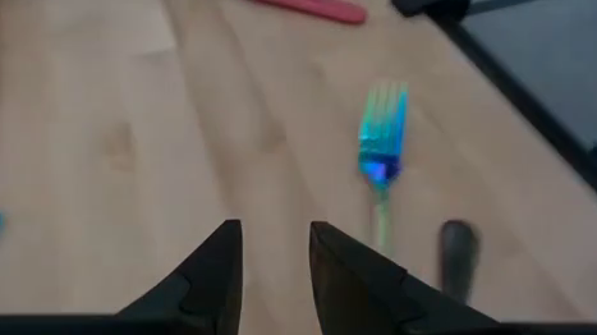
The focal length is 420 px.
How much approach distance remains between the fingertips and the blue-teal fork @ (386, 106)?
17.3 centimetres.
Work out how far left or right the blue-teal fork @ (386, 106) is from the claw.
About 8.0 centimetres to the right.
